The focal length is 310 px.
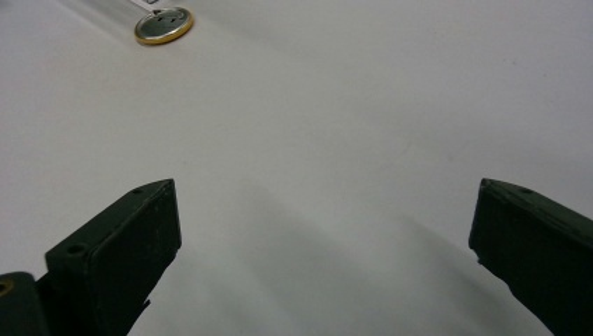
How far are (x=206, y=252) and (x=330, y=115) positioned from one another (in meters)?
0.089

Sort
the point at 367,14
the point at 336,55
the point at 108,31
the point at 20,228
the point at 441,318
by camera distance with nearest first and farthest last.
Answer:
the point at 441,318 < the point at 20,228 < the point at 336,55 < the point at 367,14 < the point at 108,31

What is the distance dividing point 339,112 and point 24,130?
0.186m

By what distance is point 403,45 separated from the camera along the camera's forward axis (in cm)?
18.2

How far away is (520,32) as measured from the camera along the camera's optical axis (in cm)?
17.6

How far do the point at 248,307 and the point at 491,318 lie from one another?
0.270 feet

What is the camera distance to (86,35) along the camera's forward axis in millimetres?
235

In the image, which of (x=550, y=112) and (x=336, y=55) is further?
(x=336, y=55)

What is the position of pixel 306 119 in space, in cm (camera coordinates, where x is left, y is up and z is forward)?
(-0.6, 2.5, 15.8)

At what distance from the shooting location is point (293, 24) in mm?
208

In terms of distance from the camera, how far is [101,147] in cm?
16.5

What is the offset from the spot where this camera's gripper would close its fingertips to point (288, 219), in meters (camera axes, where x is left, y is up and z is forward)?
(0.012, -0.015, 0.015)

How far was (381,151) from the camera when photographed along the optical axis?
0.141 metres

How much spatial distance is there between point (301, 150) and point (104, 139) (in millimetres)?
112

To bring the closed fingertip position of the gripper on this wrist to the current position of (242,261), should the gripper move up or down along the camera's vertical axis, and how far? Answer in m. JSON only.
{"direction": "down", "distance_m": 0.030}

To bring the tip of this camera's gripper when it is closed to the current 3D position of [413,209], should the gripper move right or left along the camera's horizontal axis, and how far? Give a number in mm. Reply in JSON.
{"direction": "right", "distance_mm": 39}

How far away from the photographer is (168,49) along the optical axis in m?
0.210

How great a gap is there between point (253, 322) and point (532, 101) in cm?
16.2

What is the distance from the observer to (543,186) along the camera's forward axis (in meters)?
0.122

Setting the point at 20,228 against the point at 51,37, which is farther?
the point at 51,37

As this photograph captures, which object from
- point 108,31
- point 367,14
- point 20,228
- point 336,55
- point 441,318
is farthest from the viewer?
point 108,31

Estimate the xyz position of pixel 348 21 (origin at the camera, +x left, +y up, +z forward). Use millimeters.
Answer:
(-35, 98, 202)

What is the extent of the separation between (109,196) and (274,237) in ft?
0.279

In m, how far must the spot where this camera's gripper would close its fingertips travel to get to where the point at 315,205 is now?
0.020

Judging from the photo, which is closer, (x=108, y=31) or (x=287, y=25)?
(x=287, y=25)

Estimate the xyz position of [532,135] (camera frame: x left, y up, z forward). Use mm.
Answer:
(-107, 15, 136)

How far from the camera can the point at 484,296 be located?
0.103 metres
